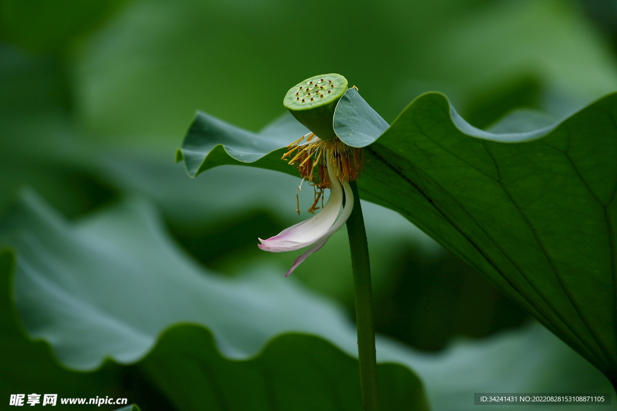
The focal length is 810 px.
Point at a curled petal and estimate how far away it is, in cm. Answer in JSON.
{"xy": [314, 224], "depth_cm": 53.8}
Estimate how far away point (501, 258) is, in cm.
61.4
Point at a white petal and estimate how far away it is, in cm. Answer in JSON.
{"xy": [331, 230], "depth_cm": 52.1}
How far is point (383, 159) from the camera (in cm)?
58.3
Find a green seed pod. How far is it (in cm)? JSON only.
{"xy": [316, 102], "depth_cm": 53.1}
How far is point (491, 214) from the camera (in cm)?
58.2
